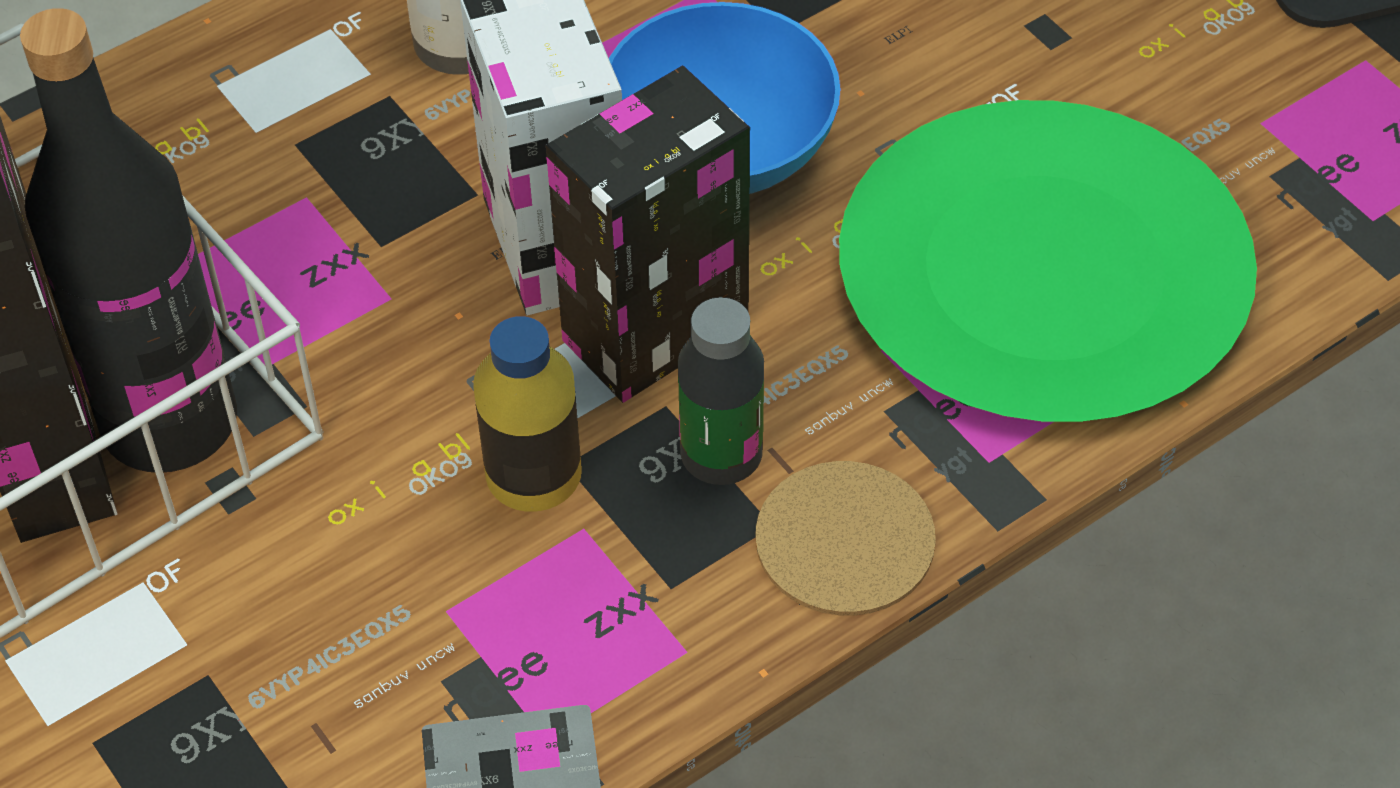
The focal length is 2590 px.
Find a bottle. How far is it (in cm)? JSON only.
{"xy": [527, 418], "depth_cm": 132.2}
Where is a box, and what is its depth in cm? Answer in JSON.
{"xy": [648, 226], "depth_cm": 132.9}
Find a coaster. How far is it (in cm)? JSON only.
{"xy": [845, 538], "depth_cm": 137.2}
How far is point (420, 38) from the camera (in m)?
1.569
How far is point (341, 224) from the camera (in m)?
1.510
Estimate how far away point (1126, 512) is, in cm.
240.1
